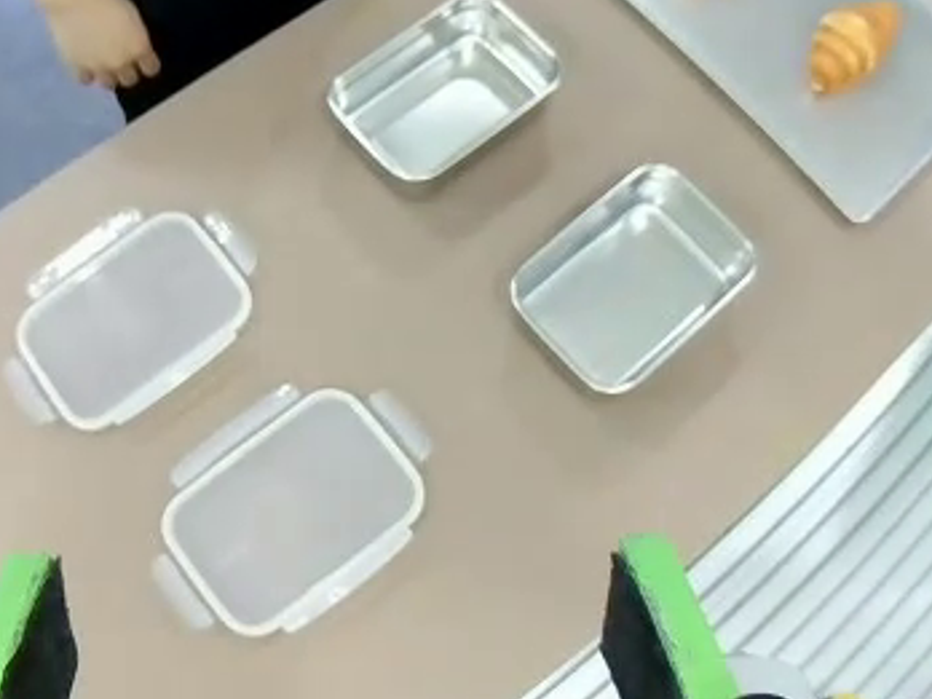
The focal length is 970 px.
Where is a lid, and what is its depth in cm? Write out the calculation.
Pixel: (301, 499)
Edges: (227, 429), (355, 588)
Size in the image = √((355 − 227)² + (588 − 429)²) = 204 px
True size ≈ 16.0 cm
Depth = focal length × true size ÷ size in the image = 970 × 16.0 ÷ 204 = 76.1 cm
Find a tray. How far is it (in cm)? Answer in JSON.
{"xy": [866, 140], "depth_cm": 82.3}
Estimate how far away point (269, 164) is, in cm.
84.9
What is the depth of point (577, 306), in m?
0.78
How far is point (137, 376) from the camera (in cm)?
78.0
